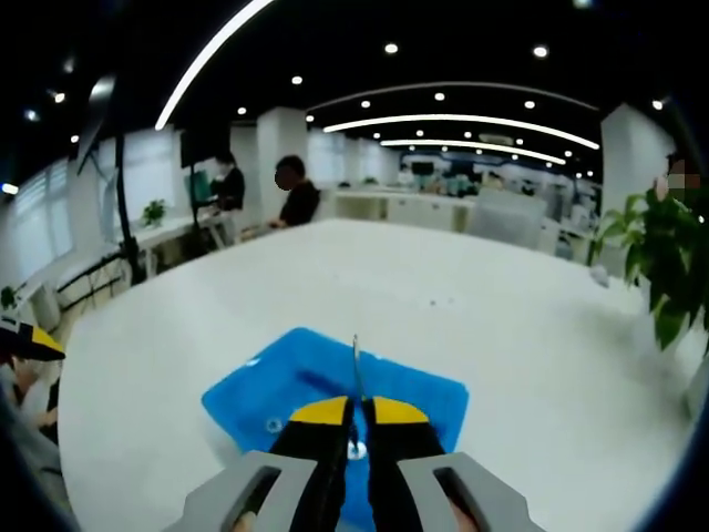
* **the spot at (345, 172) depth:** 532.3 centimetres
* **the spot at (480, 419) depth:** 16.8 centimetres
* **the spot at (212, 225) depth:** 181.1 centimetres
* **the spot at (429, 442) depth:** 6.2 centimetres
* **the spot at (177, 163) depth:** 269.4 centimetres
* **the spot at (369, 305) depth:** 36.5 centimetres
